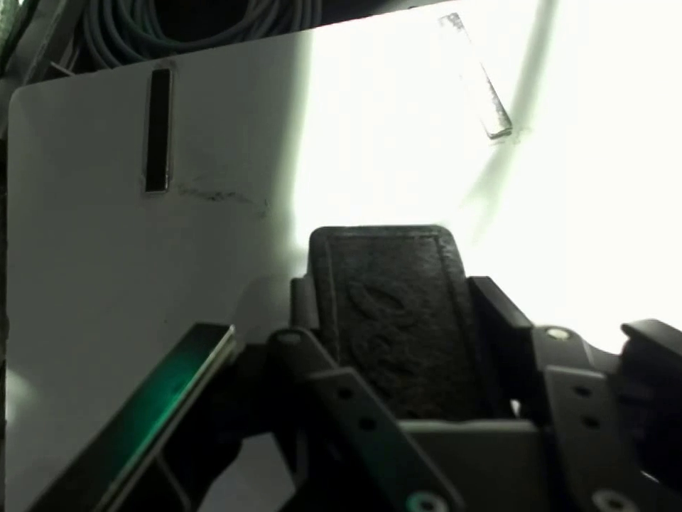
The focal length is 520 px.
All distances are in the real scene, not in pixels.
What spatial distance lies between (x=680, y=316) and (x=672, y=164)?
5.9 centimetres

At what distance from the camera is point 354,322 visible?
0.140m

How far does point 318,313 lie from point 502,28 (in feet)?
0.526

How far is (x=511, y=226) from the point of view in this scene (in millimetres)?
209

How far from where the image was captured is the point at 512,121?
0.720 ft

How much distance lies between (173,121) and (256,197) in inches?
2.12

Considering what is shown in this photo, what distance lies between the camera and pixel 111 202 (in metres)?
0.224

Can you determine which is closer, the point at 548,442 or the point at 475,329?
the point at 548,442

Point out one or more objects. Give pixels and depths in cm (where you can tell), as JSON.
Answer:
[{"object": "dark block", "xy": [393, 284]}, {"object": "glare-lit strip", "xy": [479, 82], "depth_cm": 22.4}, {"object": "dark strip", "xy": [159, 131], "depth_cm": 22.8}]

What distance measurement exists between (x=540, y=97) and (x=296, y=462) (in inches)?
7.11

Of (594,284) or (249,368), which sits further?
(594,284)

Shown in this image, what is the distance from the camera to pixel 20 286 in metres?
0.219

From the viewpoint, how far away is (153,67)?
233mm

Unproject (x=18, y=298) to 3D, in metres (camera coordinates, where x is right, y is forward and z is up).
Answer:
(-0.141, 0.219, -0.018)

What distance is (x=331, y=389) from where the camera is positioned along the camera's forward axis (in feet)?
0.316

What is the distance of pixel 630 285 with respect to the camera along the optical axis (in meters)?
0.201

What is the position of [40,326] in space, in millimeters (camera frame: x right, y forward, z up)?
(-128, 214, -30)

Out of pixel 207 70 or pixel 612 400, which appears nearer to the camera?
pixel 612 400
